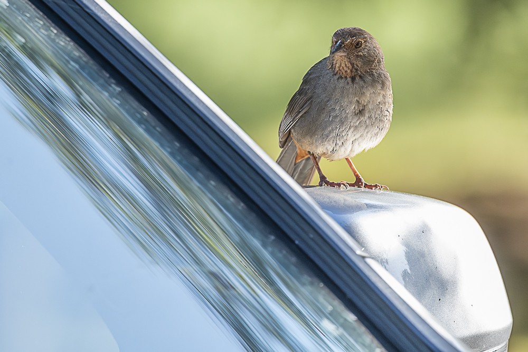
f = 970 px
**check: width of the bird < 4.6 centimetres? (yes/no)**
no

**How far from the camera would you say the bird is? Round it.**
73 centimetres

